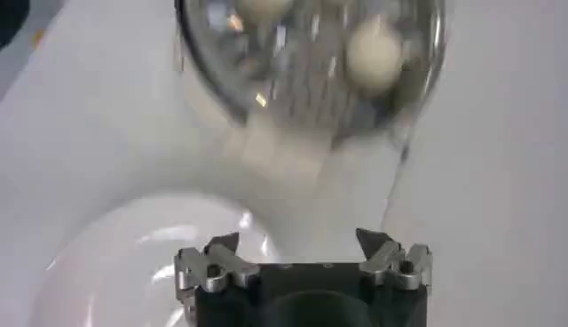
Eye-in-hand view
Prompt: Depth reading at point (73, 149) (cm)?
Response: About 36.9 cm.

Prompt: Need depth of point (133, 33) from the camera. In cm, please.
Response: Approximately 40.3 cm.

Prompt: In this picture, how far from the camera is point (420, 227) (cm)?
Response: About 51.2 cm.

